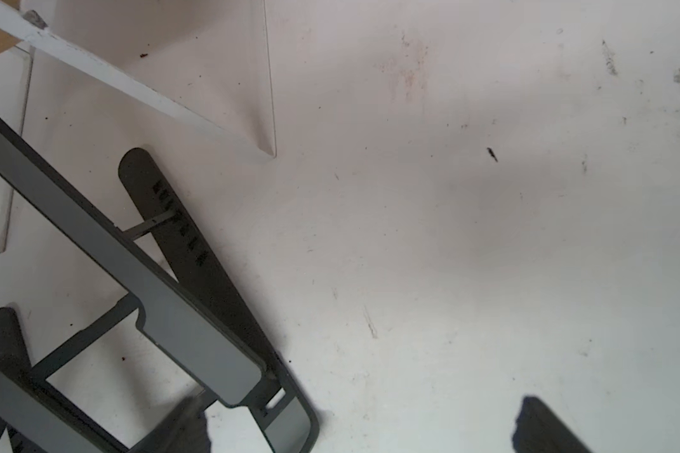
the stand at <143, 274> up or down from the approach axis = down
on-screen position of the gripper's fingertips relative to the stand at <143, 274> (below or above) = below
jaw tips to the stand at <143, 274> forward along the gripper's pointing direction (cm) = 10.7
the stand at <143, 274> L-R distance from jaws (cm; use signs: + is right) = -10.7
